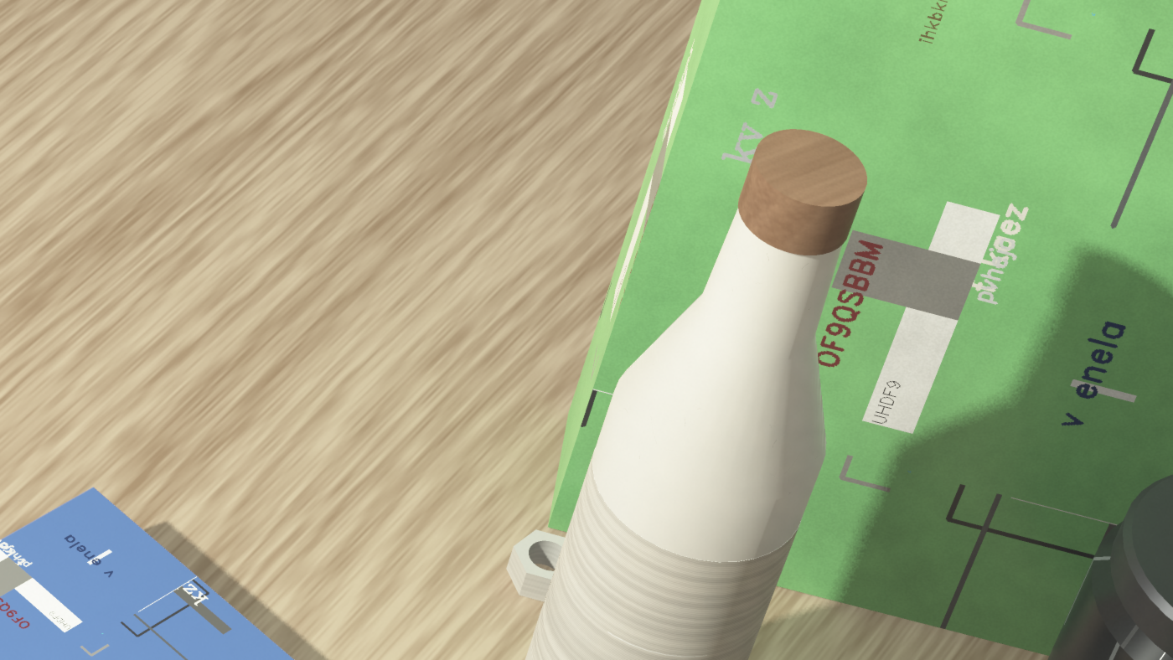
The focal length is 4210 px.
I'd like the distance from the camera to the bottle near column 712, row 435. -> 1.11 m
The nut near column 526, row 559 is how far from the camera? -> 1.27 m
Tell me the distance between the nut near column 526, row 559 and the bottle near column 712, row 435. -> 0.17 m
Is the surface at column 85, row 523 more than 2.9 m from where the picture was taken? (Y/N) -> N
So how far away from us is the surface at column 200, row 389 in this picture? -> 1.31 m
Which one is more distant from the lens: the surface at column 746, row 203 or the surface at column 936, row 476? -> The surface at column 936, row 476
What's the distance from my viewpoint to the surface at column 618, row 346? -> 1.25 m
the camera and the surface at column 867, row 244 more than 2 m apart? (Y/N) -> N
